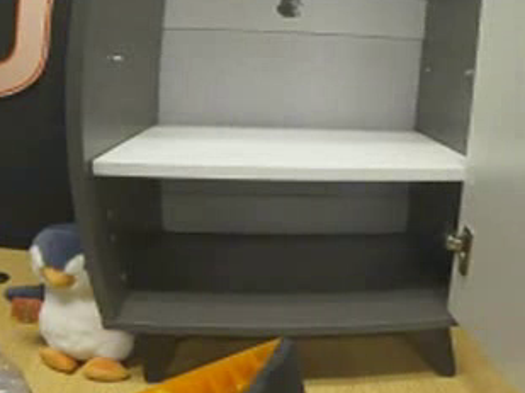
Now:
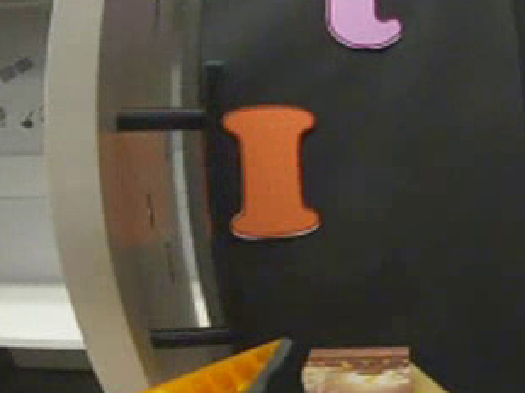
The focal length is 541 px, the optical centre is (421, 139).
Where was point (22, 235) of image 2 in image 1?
[225, 71]
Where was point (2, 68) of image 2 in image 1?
out of view
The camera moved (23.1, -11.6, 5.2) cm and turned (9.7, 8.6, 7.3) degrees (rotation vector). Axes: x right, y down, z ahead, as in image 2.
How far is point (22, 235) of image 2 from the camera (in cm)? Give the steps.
Match in image 1: (225, 71)
Lens distortion: too large to triangulate
Depth by eye ≈ 70.1 cm
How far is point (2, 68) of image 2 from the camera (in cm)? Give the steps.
Match in image 1: out of view, so can't triangulate
Depth by eye ≈ 69.4 cm
